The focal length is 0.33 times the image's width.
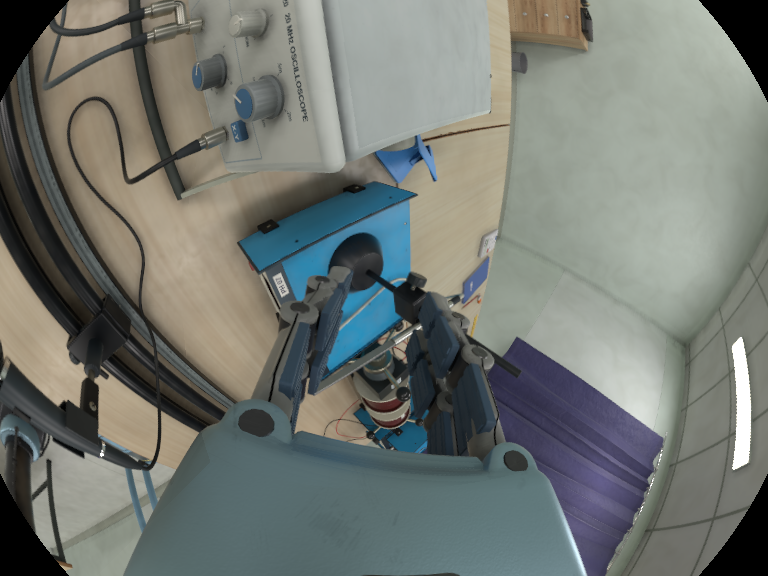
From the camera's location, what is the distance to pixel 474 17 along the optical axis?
0.642ft

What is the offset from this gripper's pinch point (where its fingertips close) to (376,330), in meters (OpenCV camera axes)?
(-0.013, 0.065, 0.385)

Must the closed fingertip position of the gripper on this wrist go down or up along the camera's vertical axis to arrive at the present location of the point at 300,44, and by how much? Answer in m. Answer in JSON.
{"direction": "up", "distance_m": 0.142}

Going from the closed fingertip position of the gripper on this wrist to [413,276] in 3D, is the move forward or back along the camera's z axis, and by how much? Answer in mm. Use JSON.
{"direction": "forward", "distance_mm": 157}

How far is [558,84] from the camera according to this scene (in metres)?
1.57

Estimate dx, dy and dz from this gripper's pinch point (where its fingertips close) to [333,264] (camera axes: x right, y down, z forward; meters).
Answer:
(-0.069, -0.057, 0.210)

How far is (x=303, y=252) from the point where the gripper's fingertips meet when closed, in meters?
0.21

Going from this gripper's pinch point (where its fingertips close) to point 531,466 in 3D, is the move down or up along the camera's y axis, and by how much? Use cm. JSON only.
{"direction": "down", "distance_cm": 2.2}

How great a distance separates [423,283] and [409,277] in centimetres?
1.8

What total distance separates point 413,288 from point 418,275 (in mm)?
17

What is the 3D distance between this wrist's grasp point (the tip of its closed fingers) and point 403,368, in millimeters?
463

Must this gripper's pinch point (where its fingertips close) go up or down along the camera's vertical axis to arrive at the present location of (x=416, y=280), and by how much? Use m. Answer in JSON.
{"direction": "up", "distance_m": 0.032}

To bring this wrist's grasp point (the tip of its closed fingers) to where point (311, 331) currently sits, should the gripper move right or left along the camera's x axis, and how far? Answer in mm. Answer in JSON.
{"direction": "left", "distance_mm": 25}

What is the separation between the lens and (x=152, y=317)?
28.9 cm

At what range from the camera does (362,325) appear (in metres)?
0.49

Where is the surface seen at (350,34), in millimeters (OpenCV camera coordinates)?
(-18, -139, 91)

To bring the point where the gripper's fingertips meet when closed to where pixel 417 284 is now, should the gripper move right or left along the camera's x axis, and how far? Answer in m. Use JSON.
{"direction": "right", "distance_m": 0.042}

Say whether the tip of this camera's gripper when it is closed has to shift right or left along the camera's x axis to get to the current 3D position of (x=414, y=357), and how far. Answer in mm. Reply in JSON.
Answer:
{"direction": "right", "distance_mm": 21}

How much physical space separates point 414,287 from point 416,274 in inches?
0.64

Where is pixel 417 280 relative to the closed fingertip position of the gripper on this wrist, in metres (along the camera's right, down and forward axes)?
(0.042, -0.032, 0.156)
